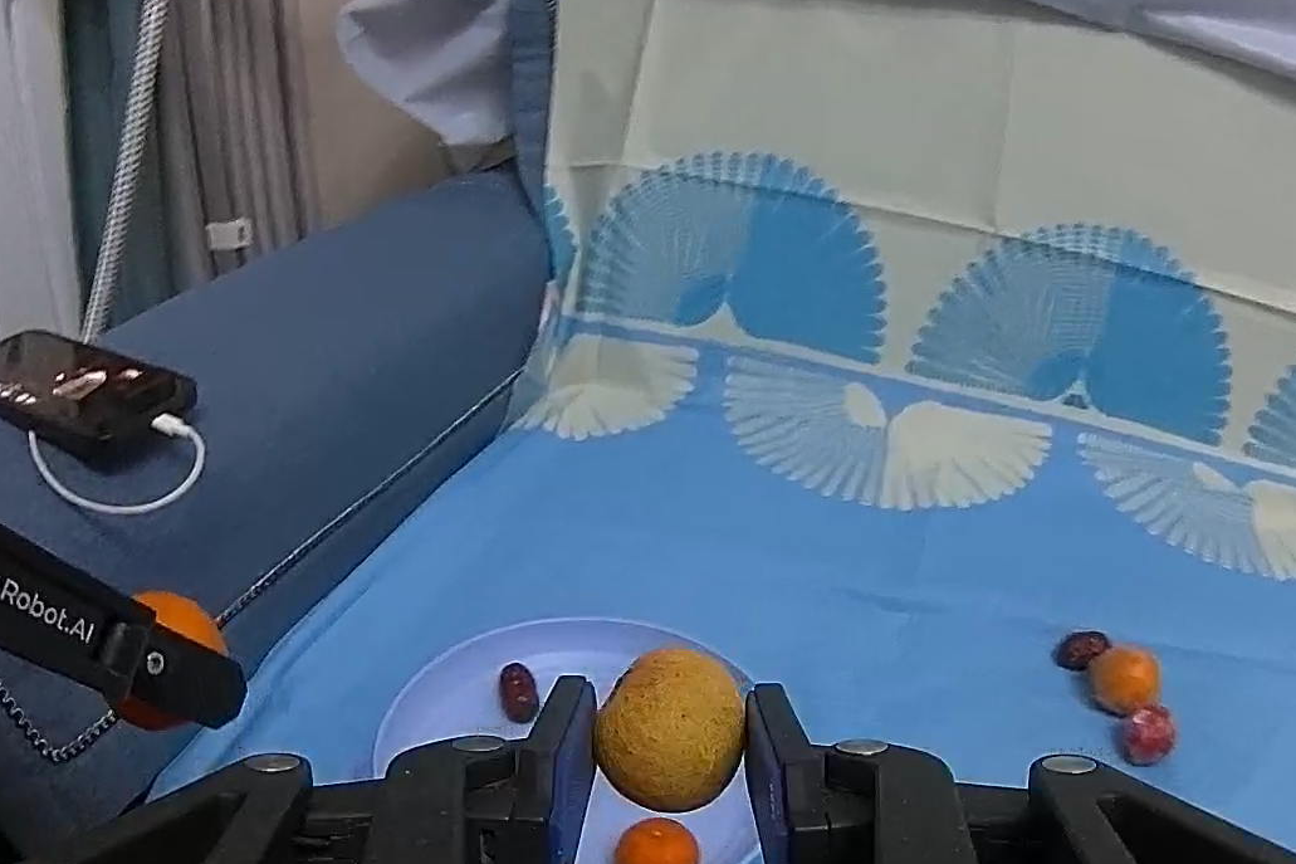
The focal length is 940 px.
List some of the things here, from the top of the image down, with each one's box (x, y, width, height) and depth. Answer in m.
1. red fruit: [1053, 630, 58, 42], 0.505 m
2. dark red date: [498, 662, 43, 62], 0.471 m
3. red fruit: [1121, 704, 57, 62], 0.431 m

